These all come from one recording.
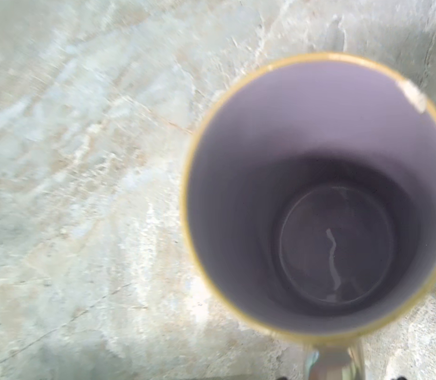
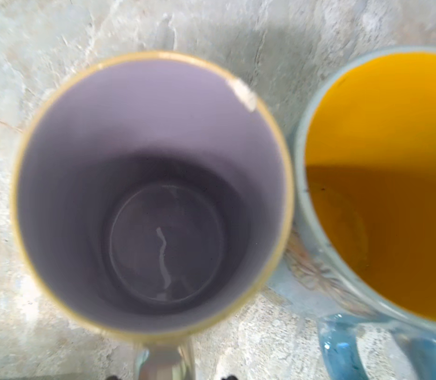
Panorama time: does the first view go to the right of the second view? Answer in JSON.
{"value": "no"}
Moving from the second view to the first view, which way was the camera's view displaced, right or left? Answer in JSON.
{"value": "left"}
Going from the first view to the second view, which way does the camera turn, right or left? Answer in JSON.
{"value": "right"}
